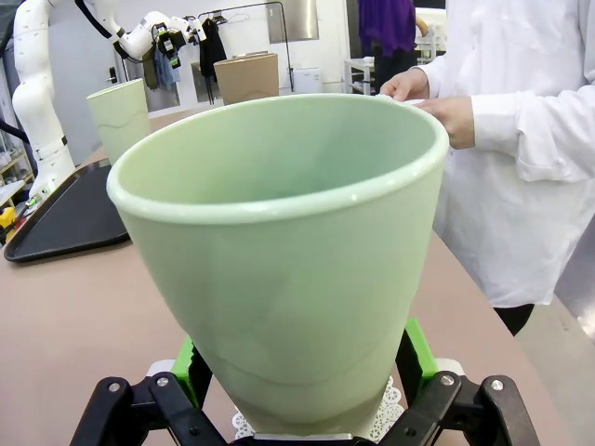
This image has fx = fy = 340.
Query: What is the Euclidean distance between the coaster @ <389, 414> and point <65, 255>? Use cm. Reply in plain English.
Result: It's about 38.3 cm.
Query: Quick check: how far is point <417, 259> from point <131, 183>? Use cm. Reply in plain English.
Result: approx 6.9 cm
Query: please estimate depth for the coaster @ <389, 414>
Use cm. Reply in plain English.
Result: Somewhere near 16.5 cm.
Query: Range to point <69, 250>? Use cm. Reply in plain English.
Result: 33.5 cm from the camera.
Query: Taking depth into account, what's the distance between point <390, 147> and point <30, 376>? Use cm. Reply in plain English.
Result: Around 30.3 cm, point to point.
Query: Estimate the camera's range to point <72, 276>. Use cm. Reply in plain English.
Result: 30.3 cm, roughly.
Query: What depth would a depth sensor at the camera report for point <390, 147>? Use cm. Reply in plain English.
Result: Looks like 9.8 cm.
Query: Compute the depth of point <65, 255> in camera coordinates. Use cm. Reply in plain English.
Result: About 33.8 cm from the camera.
